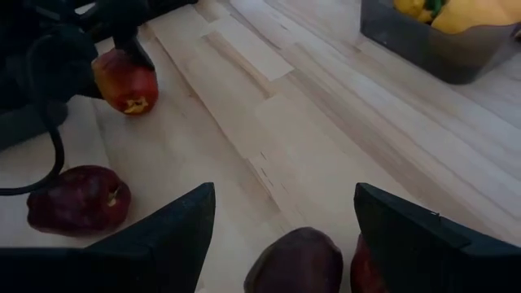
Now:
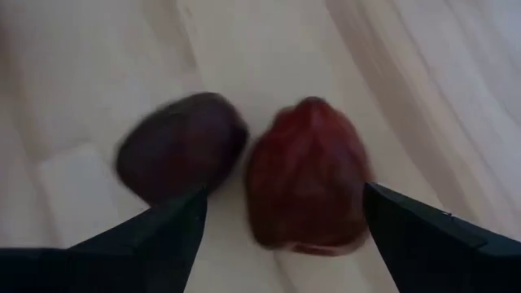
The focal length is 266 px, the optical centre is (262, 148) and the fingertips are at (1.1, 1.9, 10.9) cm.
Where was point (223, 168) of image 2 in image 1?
[335, 284]
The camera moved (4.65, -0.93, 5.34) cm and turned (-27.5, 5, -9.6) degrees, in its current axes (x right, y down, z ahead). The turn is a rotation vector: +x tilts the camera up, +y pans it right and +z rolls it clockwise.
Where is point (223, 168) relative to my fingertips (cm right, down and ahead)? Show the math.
Match in image 1: (335, 284)
Lens distortion: small
Corrected for the turn = (335, 284) rotated by (27.5, -5, 9.6) degrees = (293, 152)
Shift in x = 293 − 223 = 70 px
Pixels from centre = 293 − 262 = 31 px
Depth = (focal length × move right − pixels from centre × move ahead) ÷ shift = (266 × 4.65 − 31 × 5.34) ÷ 70 = (1236.9 − 165.54) ÷ 70 = 1071.36 ÷ 70 = 15.3 cm
Right of the camera = (x − centre x) × depth ÷ focal length = (223 − 262) × 15.3 ÷ 266 = -2.2 cm
Down from the camera = (y − centre y) × depth ÷ focal length = (168 − 148) × 15.3 ÷ 266 = 1.2 cm
From the fingertips = (right, down, depth) − fingertips = (-2.2, 1.2, 15.3) − (1.1, 1.9, 10.9) = (-3.3, -0.7, 4.4) cm
Between the fingers? no
